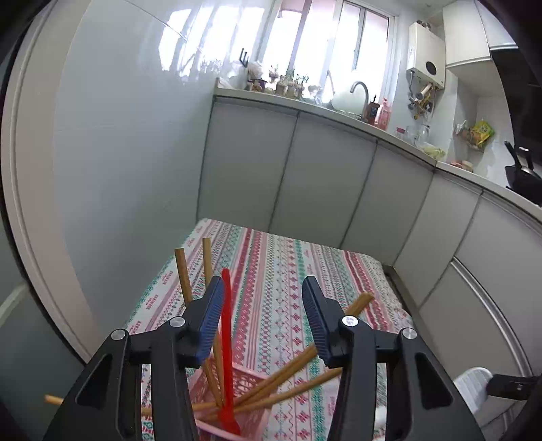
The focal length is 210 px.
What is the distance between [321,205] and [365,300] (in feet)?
3.00

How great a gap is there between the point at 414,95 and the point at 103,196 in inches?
76.71

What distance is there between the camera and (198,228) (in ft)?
1.92

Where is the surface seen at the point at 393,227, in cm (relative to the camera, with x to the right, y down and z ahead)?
(72.5, -1.1, 101.9)

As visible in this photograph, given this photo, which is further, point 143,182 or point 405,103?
point 405,103

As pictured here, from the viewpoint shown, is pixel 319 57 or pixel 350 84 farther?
pixel 319 57

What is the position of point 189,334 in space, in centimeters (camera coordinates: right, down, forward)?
(-3.1, 4.3, 7.3)

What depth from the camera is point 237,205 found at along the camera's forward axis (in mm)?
1063

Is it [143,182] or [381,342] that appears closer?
[381,342]

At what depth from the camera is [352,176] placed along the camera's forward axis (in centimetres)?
93.3

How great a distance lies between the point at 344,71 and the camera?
122.8cm

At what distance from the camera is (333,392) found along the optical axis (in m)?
0.24

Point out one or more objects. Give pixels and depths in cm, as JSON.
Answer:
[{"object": "pink lattice holder", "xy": [250, 380], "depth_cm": 17.0}, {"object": "red plastic utensil", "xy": [226, 339], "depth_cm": 16.9}]

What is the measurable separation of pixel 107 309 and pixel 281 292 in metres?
0.50

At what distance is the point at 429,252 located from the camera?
81.3 centimetres

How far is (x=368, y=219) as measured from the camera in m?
1.02

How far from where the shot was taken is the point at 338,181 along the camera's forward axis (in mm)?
953

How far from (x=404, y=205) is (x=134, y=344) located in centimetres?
122.8
